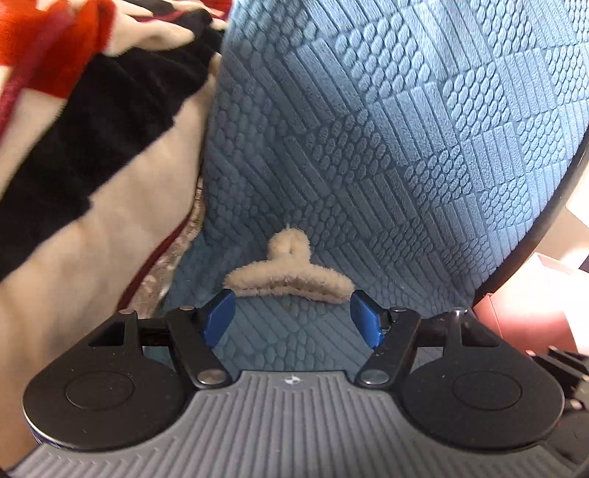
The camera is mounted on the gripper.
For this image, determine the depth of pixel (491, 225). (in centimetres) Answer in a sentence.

The estimated depth of pixel (491, 225) from the camera is 24.3 centimetres.

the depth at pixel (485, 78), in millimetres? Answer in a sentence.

The estimated depth of pixel (485, 78) from the camera is 158 millimetres.

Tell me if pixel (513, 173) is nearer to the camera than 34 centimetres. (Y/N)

Y

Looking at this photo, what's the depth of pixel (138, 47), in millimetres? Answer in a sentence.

The range from the camera to pixel (138, 47) is 140 millimetres.

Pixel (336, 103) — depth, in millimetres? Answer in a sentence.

Pixel (336, 103) appears at a camera distance of 191 millimetres.

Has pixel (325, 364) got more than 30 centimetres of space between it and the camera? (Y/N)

N

